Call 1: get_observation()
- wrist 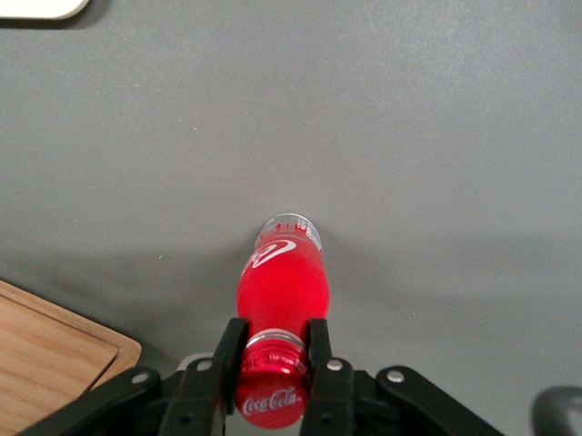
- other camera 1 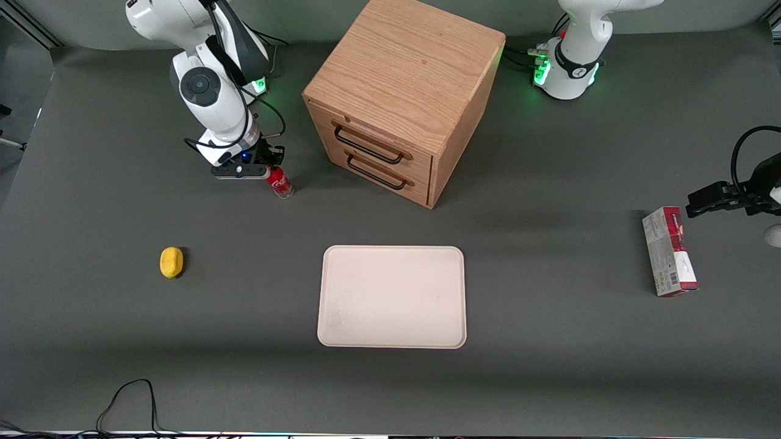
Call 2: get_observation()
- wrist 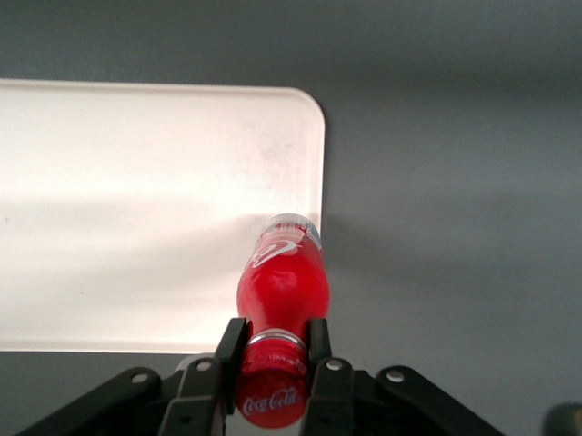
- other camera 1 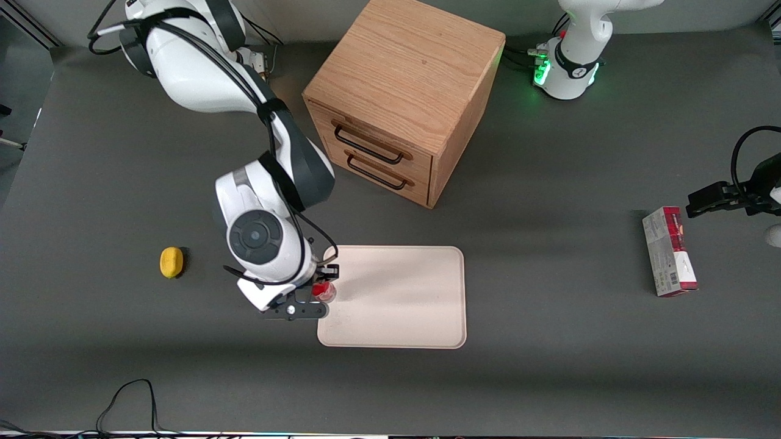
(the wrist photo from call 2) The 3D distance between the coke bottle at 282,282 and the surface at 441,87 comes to 26.4 centimetres.
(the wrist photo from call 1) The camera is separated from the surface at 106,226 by 29.0 centimetres.
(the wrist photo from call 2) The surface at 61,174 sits 33.1 centimetres from the camera.
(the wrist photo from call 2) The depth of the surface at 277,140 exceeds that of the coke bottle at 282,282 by 16.3 centimetres.
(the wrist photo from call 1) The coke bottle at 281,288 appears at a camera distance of 16.2 centimetres.
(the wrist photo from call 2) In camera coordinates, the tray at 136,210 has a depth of 34.0 centimetres.
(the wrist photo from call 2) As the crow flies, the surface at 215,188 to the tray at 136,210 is 8.1 centimetres.
